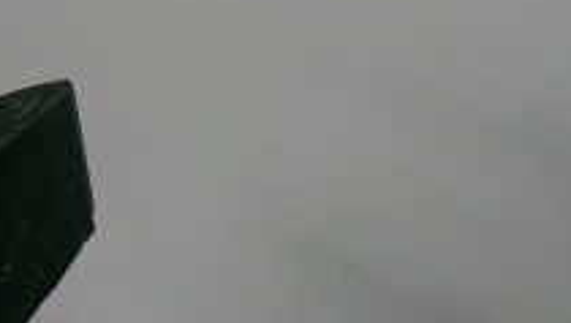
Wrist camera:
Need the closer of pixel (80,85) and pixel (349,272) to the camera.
Pixel (349,272)
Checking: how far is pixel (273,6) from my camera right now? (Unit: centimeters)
Approx. 23.5 centimeters
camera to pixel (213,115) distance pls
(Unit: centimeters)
Approx. 20.4 centimeters
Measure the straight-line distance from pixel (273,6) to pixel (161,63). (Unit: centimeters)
Approx. 4.9 centimeters
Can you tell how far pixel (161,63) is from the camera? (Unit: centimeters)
Approx. 22.7 centimeters
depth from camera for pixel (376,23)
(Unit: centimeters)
Approx. 21.6 centimeters
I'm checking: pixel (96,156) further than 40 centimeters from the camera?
No
